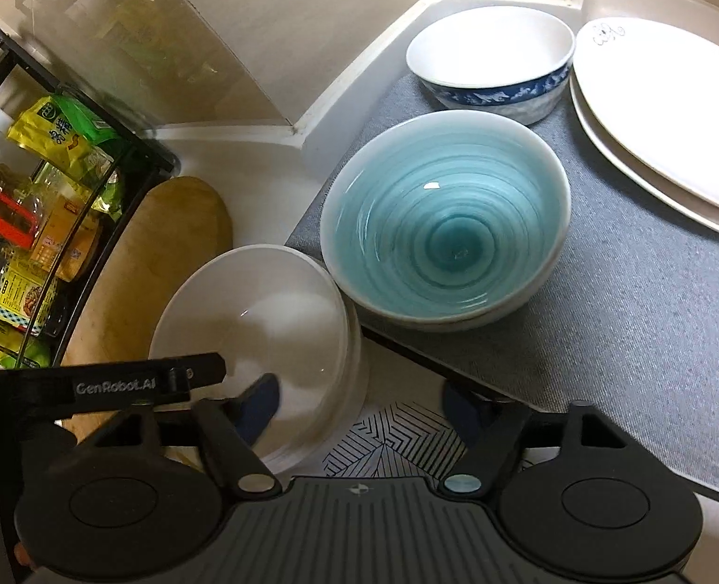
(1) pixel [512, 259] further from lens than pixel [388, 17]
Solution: No.
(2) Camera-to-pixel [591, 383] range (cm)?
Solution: 13.8 centimeters.
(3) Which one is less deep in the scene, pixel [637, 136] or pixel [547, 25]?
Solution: Pixel [637, 136].
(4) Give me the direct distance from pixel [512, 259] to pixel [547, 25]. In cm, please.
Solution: 17.7 centimeters.
